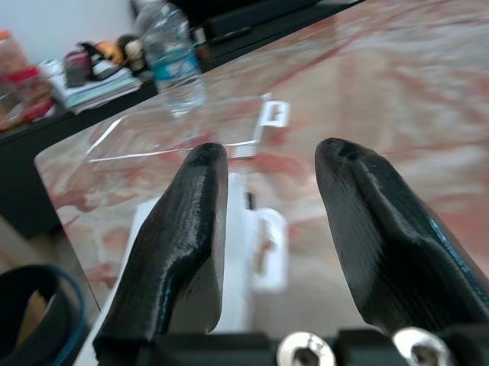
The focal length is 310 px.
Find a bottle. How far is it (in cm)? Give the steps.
Pixel: (162, 24)
Opposite edges: (148, 63), (193, 49)
Apparent size = sqrt((193 - 148)^2 + (63 - 49)^2) = 47 px
True size: about 5.1 cm
Depth = focal length * true size / apparent size = 310 * 5.1 / 47 = 33.6 cm
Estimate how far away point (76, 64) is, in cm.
96.3
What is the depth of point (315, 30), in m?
0.543
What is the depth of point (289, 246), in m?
0.179
